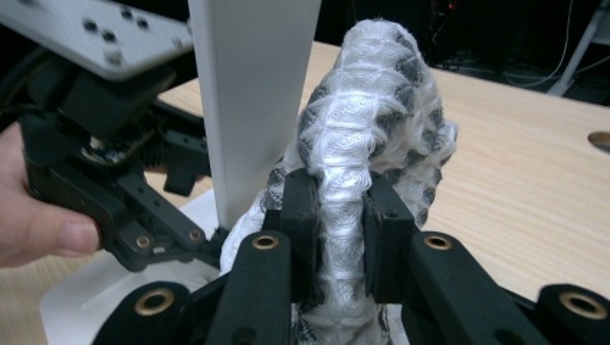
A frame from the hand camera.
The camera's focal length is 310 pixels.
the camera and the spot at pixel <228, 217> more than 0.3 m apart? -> No.
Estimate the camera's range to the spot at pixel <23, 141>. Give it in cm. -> Looks like 13.1 cm.
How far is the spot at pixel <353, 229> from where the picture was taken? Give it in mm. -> Depth: 84 mm.
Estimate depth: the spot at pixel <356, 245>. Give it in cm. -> Estimated at 8.4 cm.
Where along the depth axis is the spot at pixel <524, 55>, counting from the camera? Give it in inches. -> That's 70.7 in.
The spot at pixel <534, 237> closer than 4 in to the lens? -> No.
